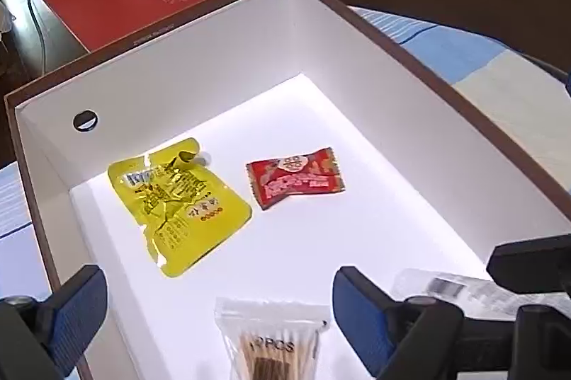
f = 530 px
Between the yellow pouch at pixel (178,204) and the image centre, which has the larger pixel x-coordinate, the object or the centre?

the centre

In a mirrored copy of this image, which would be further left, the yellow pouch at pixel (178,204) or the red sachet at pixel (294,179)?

the red sachet

